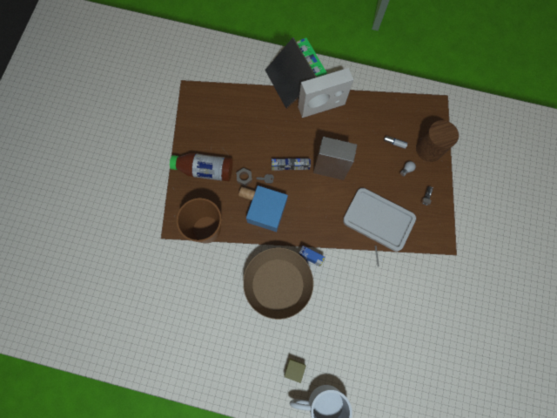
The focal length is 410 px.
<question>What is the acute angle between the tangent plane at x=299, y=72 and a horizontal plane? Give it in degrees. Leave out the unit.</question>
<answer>48</answer>
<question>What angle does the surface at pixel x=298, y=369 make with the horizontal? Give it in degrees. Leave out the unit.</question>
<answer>1</answer>
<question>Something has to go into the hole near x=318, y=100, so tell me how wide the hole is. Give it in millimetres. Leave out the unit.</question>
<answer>52</answer>
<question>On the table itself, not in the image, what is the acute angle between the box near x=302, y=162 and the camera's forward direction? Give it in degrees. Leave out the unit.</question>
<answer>86</answer>
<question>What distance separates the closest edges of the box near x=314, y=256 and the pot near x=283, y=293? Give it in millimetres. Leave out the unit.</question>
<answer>9</answer>
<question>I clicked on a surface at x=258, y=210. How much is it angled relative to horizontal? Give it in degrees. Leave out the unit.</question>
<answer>0</answer>
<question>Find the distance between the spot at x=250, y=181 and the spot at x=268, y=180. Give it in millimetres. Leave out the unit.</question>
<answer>41</answer>
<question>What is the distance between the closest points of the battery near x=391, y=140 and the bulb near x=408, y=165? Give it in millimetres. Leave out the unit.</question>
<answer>34</answer>
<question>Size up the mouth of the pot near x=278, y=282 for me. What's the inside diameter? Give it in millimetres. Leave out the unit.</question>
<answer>134</answer>
